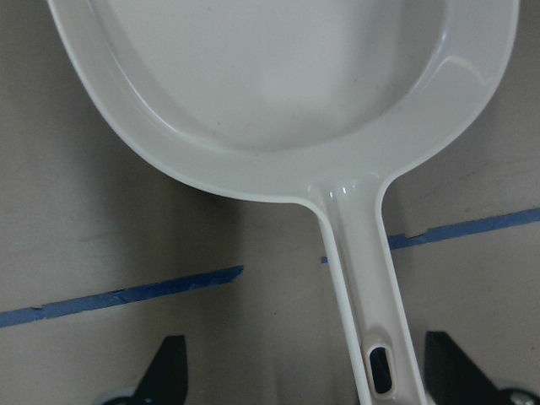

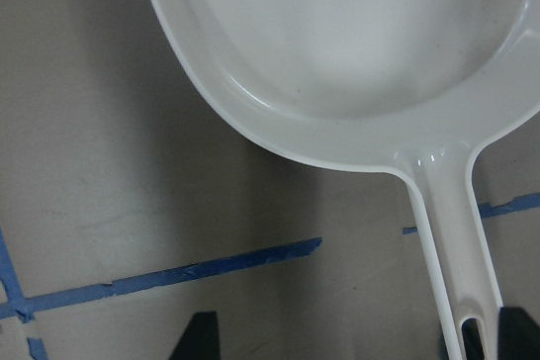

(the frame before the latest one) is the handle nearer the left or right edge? right
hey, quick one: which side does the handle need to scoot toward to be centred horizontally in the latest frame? left
